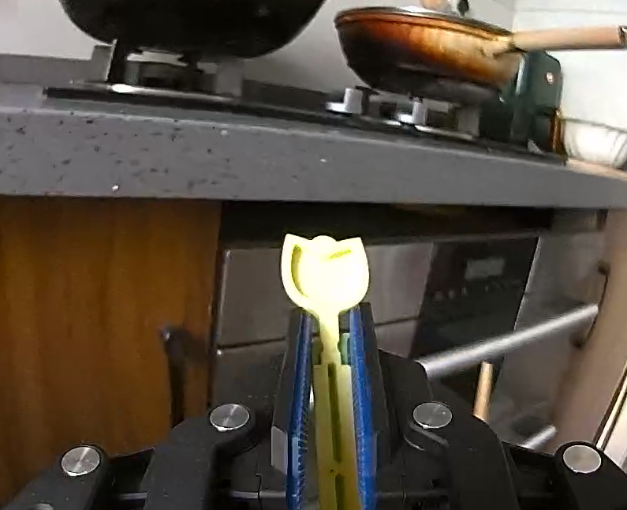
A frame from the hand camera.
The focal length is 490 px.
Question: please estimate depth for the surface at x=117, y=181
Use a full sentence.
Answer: The distance between the camera and the surface at x=117, y=181 comes out to 23.9cm.

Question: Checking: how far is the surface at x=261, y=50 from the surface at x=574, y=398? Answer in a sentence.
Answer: The surface at x=261, y=50 and the surface at x=574, y=398 sit about 82.5cm from each other.

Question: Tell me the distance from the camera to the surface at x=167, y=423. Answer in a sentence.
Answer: The estimated depth of the surface at x=167, y=423 from the camera is 34.0cm.

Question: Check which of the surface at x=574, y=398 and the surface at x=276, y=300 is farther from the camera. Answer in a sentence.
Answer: Of the surface at x=574, y=398 and the surface at x=276, y=300, the more distant from the viewpoint is the surface at x=574, y=398.

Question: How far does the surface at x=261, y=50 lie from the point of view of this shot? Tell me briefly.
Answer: From the lens, the surface at x=261, y=50 is about 52.5cm away.

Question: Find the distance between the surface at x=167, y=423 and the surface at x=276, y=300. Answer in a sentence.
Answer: distance from the surface at x=167, y=423 to the surface at x=276, y=300 is roughly 12.7cm

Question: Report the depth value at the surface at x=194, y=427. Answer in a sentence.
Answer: Relative to the camera, the surface at x=194, y=427 sits at a depth of 8.2cm.

